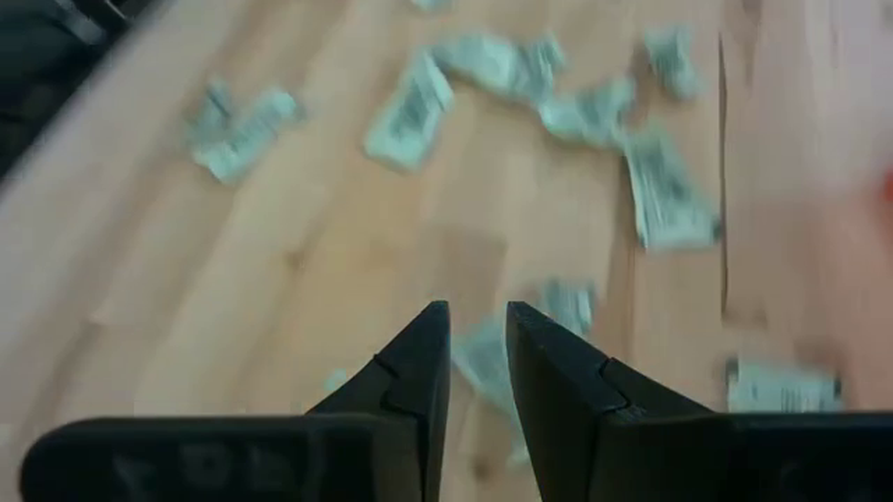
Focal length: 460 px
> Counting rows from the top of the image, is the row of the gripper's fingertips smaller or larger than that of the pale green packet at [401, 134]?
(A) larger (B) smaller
A
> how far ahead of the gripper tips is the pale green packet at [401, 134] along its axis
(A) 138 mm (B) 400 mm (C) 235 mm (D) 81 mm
A
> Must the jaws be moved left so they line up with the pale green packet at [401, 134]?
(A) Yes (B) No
A
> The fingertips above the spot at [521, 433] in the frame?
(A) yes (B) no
A
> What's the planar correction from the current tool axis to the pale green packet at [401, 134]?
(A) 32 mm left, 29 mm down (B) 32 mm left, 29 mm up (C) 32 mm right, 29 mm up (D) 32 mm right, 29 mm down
B
